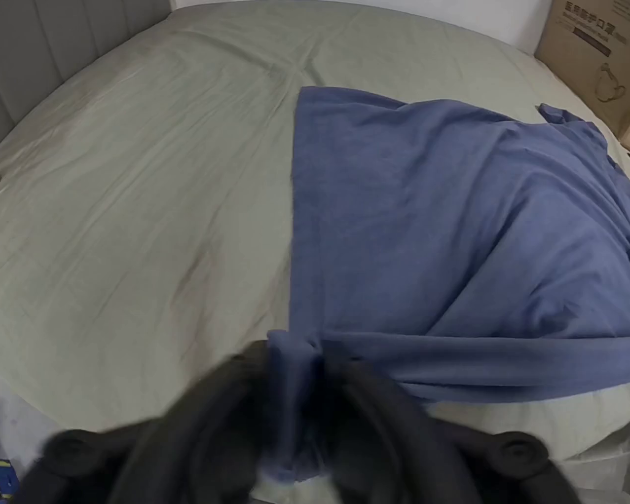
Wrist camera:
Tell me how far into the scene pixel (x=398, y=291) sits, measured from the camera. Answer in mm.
181 mm
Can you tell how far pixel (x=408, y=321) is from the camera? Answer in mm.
170 mm
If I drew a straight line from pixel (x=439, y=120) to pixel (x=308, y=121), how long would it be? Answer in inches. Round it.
6 in
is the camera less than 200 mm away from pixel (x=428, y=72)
no
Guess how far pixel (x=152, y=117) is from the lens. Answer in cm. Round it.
28 cm
